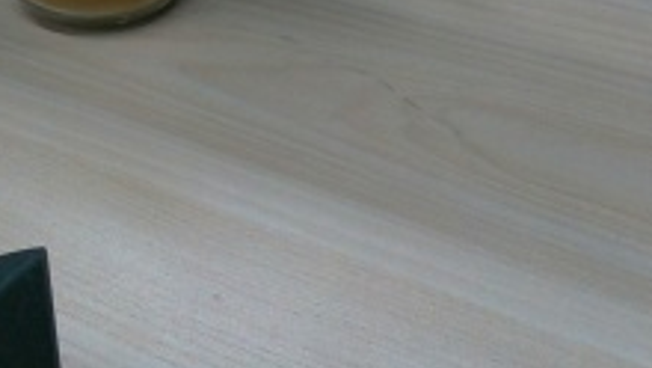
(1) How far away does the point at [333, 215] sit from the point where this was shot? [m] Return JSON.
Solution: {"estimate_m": 0.191}
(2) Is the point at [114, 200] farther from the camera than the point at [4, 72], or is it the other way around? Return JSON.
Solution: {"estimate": "point at [4, 72]"}
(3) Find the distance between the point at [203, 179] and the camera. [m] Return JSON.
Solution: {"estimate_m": 0.202}
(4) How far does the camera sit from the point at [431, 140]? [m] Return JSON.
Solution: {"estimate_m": 0.220}
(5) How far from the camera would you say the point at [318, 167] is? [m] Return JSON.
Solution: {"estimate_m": 0.208}
